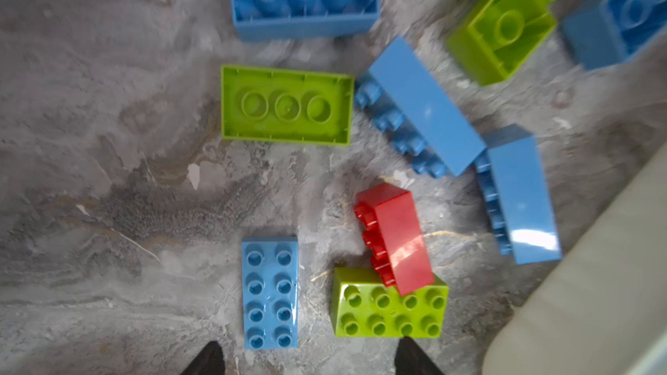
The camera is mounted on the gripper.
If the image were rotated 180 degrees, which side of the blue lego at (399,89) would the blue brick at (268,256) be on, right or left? right
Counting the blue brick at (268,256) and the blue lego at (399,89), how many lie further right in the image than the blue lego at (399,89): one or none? none
